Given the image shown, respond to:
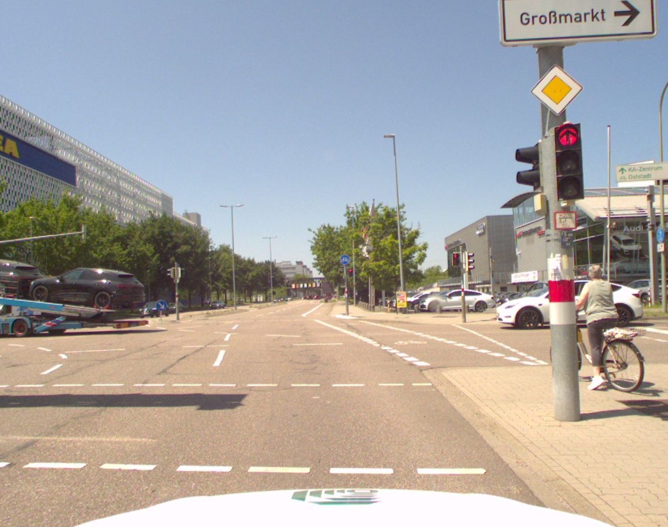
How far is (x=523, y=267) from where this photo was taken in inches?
2414

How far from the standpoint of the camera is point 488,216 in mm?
75570

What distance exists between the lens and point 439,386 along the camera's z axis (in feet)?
26.7

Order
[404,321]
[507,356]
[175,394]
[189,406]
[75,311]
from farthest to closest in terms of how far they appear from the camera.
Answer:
[404,321] → [75,311] → [507,356] → [175,394] → [189,406]

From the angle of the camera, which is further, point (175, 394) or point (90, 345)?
point (90, 345)

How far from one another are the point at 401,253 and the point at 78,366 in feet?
70.0

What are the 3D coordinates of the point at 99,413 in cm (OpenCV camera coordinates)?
(-291, 185, 651)

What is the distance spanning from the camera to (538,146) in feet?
21.0

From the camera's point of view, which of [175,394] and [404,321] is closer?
[175,394]

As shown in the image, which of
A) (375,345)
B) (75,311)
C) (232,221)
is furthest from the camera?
(232,221)

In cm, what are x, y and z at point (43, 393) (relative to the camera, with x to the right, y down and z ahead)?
(-445, 197, 804)

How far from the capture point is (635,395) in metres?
7.02

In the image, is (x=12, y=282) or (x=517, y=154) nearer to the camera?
(x=517, y=154)

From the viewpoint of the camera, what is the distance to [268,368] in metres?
10.3

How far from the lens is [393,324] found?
2335 cm

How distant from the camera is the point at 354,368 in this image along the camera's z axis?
1000 centimetres

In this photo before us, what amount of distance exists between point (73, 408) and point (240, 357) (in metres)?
5.49

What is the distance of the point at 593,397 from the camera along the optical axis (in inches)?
275

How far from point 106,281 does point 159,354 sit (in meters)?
9.96

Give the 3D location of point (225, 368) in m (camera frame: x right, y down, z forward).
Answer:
(-2.10, 2.05, 10.32)

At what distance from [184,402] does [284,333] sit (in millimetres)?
12191

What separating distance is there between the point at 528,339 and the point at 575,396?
25.9 feet

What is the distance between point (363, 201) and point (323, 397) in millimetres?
59284
